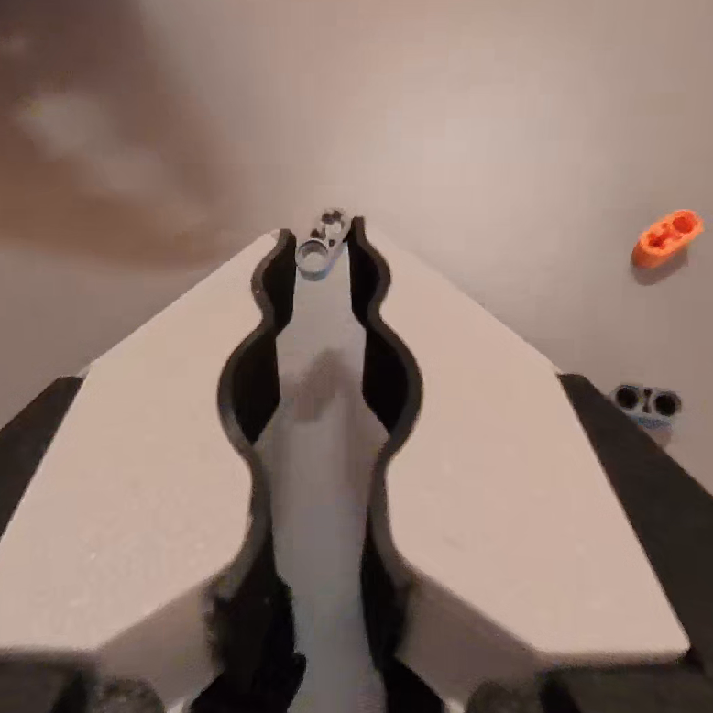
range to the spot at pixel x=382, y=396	10.9 centimeters
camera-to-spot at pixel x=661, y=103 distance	19.6 centimeters
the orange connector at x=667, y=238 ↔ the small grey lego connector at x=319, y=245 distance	8.3 centimeters
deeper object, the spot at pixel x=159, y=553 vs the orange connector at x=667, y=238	the orange connector at x=667, y=238
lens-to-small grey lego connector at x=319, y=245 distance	18.5 centimeters
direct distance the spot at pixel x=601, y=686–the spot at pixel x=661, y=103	17.3 centimeters
